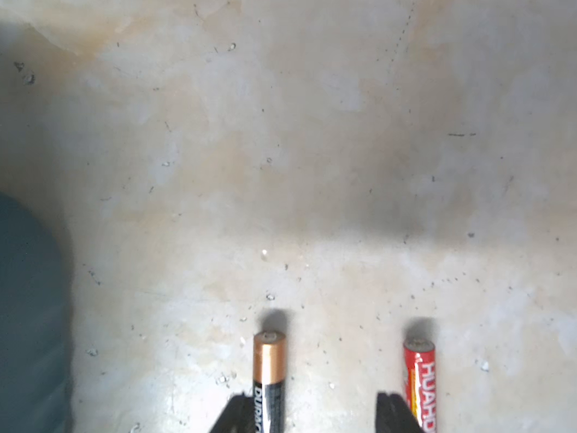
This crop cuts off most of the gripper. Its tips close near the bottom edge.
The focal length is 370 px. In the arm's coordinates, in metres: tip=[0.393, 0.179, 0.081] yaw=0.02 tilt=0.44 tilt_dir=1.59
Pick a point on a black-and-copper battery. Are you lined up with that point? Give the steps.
Black-and-copper battery: pixel (269, 386)
Going straight down, the gripper lands at: (307, 329)
Gap right in the image ~ -0.016 m
Gap up in the image ~ -0.018 m
Image right, in the arm's axes = (cos(yaw), sin(yaw)) = (cos(0.02), sin(0.02)) = (1.000, 0.020)
Image up, in the arm's axes = (-sin(yaw), cos(yaw)) = (-0.020, 1.000)
Move = gap right * image right + gap up * image up = -0.016 * (1.000, 0.020) + (-0.018) * (-0.020, 1.000) = (-0.016, -0.018) m
Target = tip + move = (0.393, 0.179) + (-0.016, -0.018) = (0.377, 0.161) m
Length of the move = sqrt((-0.016)**2 + (-0.018)**2) = 0.024 m
Lined up (within 0.02 m)? 0.024 >= 0.02, so no
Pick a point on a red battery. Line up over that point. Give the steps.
Red battery: pixel (421, 375)
Going straight down, the gripper lands at: (307, 329)
Gap right in the image ~ 0.046 m
Gap up in the image ~ -0.014 m
Image right, in the arm's axes = (cos(yaw), sin(yaw)) = (cos(0.02), sin(0.02)) = (1.000, 0.020)
Image up, in the arm's axes = (-sin(yaw), cos(yaw)) = (-0.020, 1.000)
Move = gap right * image right + gap up * image up = 0.046 * (1.000, 0.020) + (-0.014) * (-0.020, 1.000) = (0.046, -0.013) m
Target = tip + move = (0.393, 0.179) + (0.046, -0.013) = (0.439, 0.166) m
Length of the move = sqrt(0.046**2 + (-0.013)**2) = 0.048 m
Lined up to begin with (within 0.02 m)? 0.048 >= 0.02, so no
